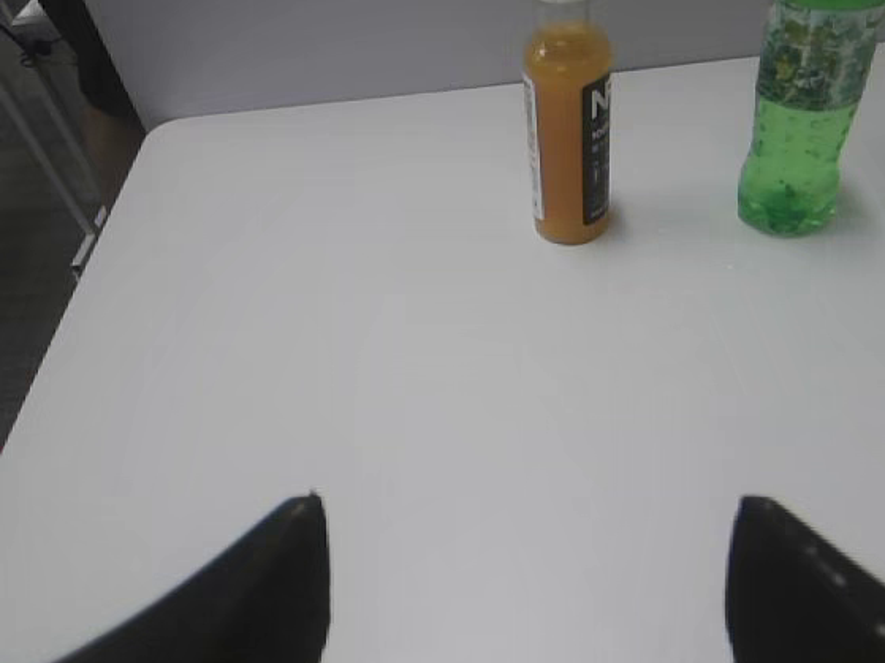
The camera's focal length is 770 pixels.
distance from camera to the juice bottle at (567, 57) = 40.0 cm
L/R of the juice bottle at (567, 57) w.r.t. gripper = right
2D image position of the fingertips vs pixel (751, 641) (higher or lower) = higher
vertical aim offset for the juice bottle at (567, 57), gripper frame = up by 7.2 cm
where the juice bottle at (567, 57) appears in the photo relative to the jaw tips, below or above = above
